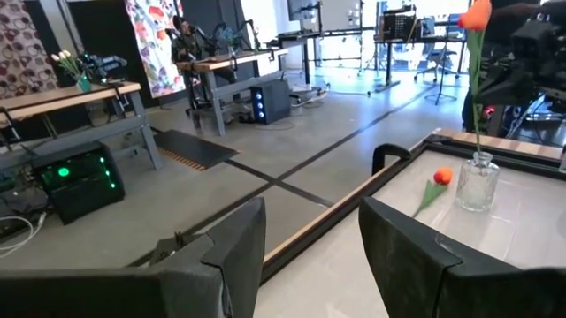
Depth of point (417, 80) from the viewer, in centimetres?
Maybe 494 centimetres.

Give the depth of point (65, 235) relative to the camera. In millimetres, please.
Somewhere near 2024 millimetres.

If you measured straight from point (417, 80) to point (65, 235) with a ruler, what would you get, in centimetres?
521 centimetres

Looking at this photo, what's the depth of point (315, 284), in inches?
Somewhere near 18 inches.

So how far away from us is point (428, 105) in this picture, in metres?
About 3.76 metres.

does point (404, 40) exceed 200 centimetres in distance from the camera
yes

